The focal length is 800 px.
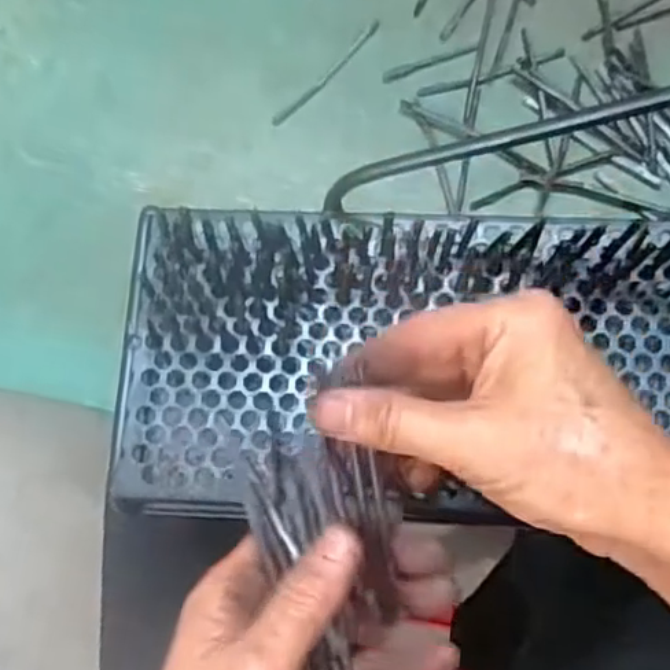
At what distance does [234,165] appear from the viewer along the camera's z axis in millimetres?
490

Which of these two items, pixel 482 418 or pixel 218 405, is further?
pixel 218 405

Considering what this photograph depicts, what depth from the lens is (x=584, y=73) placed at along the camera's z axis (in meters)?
0.512

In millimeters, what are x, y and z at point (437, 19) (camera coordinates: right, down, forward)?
(66, -205, 523)

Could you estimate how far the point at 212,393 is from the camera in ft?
1.183

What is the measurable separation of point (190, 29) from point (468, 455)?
1.234 feet

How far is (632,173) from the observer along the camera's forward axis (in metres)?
0.493

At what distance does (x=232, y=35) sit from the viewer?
520 millimetres

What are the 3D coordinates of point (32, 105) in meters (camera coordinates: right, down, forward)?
(-0.193, -0.147, 0.501)

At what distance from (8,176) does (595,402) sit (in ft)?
1.253

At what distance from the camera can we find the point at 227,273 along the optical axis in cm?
37.1

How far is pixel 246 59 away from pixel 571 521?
37.7 centimetres

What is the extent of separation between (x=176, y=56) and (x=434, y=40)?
0.167 metres

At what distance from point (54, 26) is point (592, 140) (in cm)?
35.4

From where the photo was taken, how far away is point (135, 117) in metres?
0.500

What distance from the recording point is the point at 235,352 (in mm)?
367

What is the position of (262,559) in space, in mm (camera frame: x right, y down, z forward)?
(-27, 83, 297)

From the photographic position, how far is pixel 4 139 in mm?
492

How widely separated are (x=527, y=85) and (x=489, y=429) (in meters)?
0.312

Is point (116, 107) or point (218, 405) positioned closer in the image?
point (218, 405)

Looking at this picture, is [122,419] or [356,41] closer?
[122,419]

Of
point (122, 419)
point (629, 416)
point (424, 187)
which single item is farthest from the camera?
point (424, 187)

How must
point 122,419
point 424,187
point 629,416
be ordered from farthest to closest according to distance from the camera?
point 424,187
point 122,419
point 629,416
